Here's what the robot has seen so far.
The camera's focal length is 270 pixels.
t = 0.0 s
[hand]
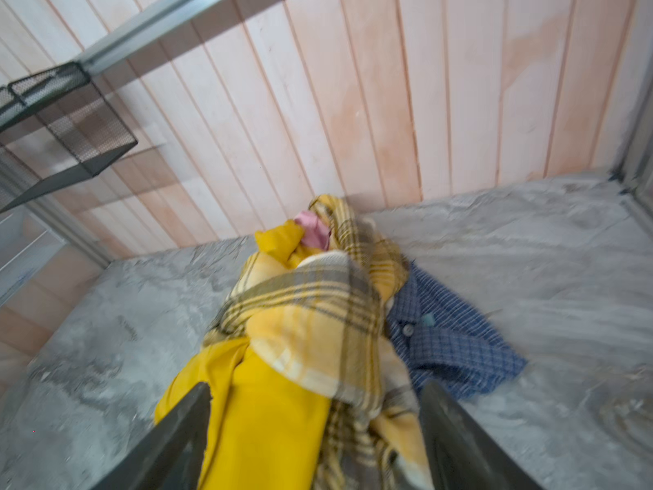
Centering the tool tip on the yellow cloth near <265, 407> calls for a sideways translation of 3.2 centimeters left.
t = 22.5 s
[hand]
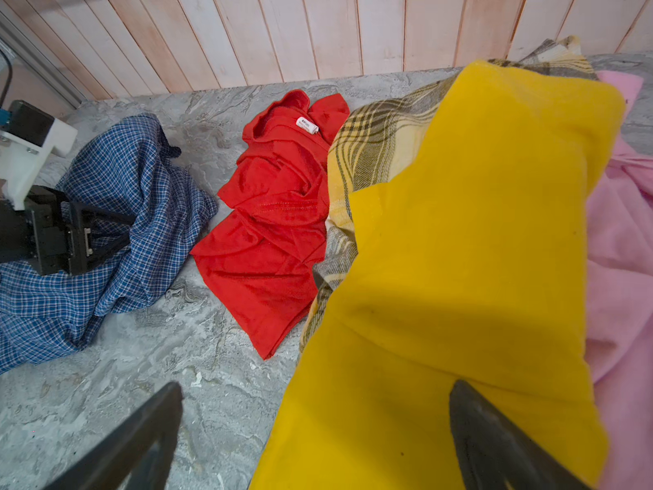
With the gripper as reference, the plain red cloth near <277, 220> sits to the left.
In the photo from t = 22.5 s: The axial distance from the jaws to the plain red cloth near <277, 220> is 21.1 centimeters.
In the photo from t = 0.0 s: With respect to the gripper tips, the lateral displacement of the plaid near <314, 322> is 0.1 centimeters right.
